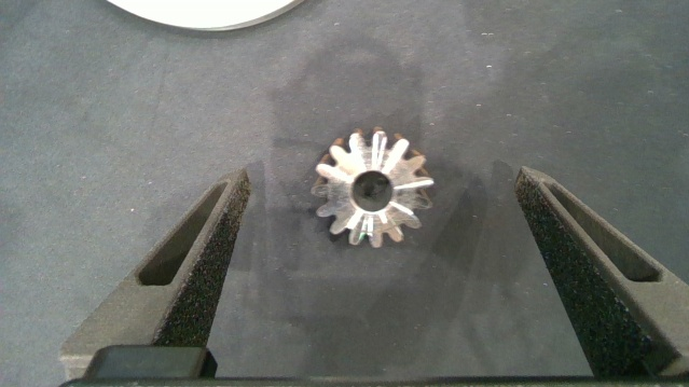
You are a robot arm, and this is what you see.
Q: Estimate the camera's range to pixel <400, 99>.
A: Its depth is about 140 mm.
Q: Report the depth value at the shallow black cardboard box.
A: I can't find the shallow black cardboard box in this picture.
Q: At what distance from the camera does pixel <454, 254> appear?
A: It's 155 mm away.
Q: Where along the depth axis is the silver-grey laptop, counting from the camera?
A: This photo doesn't show any silver-grey laptop.
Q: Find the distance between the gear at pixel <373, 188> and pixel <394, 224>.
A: Close to 15 mm.
